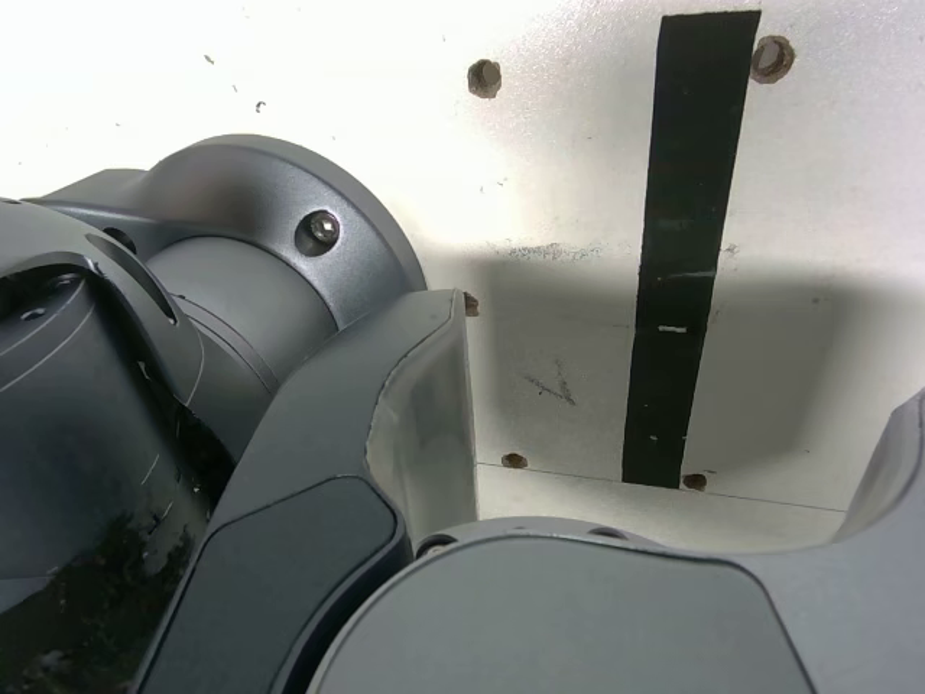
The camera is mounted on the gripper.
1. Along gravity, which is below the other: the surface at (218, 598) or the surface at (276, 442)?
surface at (276, 442)
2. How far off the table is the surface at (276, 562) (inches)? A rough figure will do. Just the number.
5
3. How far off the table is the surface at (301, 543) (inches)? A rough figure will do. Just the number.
4
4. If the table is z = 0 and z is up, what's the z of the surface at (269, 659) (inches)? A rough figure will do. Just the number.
5
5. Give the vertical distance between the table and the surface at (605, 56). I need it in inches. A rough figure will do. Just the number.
0
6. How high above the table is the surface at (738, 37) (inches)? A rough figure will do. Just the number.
0
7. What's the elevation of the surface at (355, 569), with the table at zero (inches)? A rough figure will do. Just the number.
5
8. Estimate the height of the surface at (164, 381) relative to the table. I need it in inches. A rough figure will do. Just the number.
3
